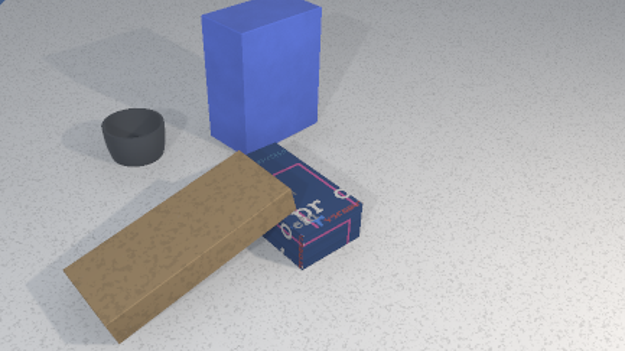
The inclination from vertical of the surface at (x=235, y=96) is 0 deg.
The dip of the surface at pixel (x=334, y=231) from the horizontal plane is 90 deg.
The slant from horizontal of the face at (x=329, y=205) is 0 deg.
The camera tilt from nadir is 54 deg.
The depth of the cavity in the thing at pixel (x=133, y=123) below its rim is 0.025 m.
